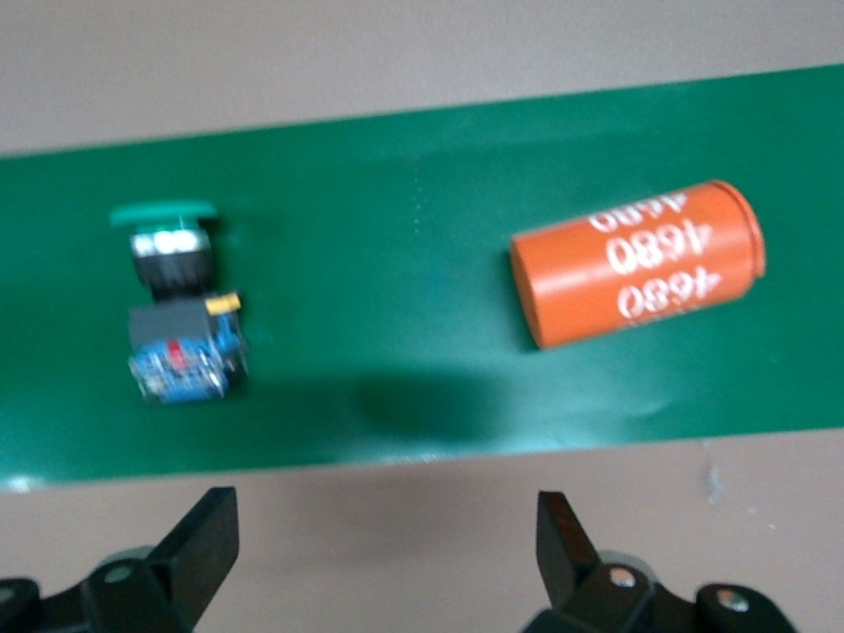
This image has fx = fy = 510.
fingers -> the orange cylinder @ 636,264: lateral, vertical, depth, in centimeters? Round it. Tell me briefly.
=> Estimate: 9 centimetres right, 8 centimetres up and 2 centimetres forward.
